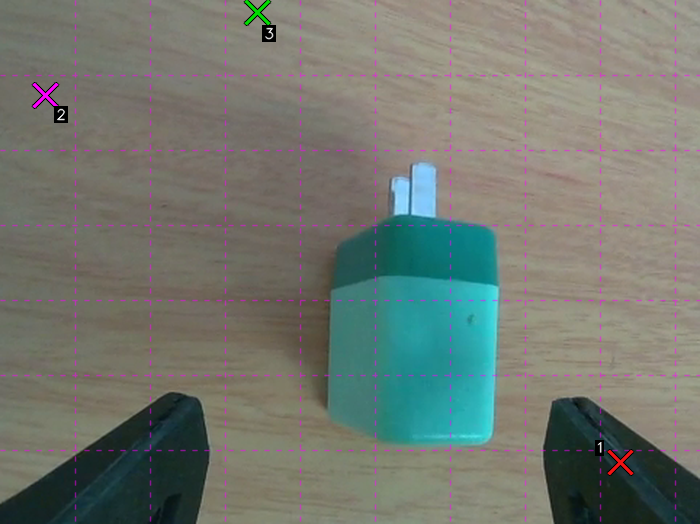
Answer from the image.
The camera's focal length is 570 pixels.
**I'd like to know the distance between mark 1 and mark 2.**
13.7 cm

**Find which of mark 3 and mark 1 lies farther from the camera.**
mark 3

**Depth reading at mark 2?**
13.3 cm

